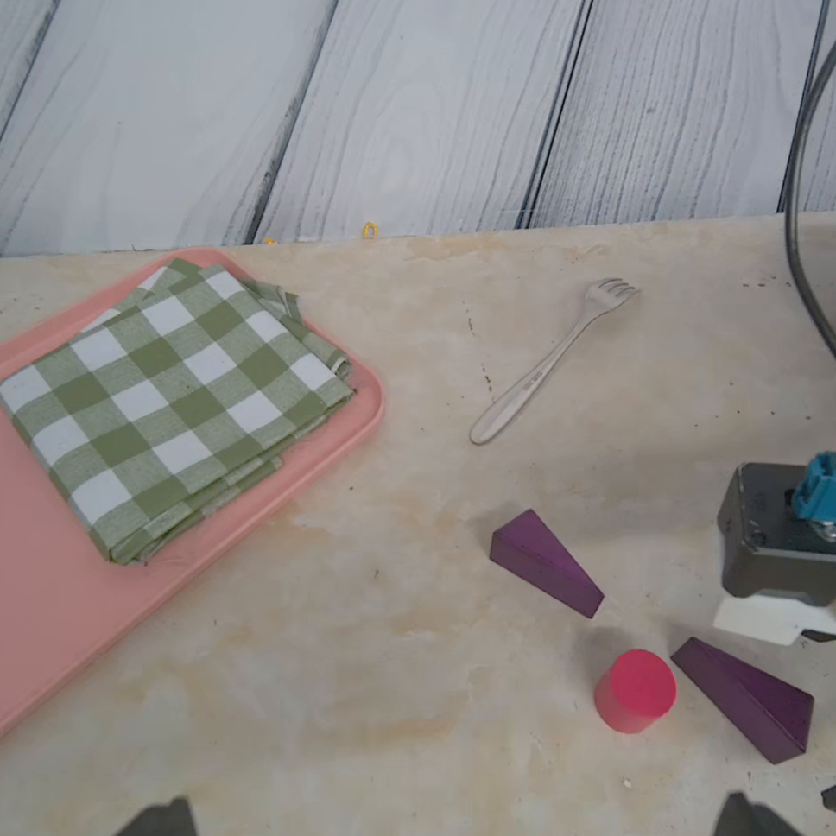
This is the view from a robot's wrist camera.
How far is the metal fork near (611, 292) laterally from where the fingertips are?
12.7 centimeters to the right
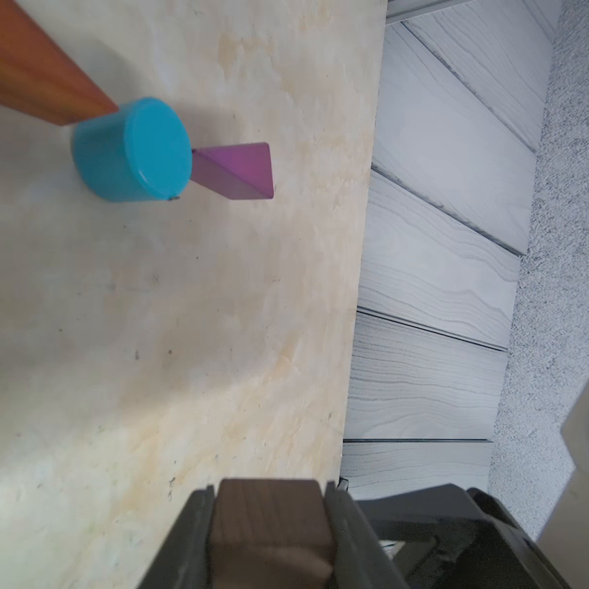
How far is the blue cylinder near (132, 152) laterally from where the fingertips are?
3.6 centimeters to the left
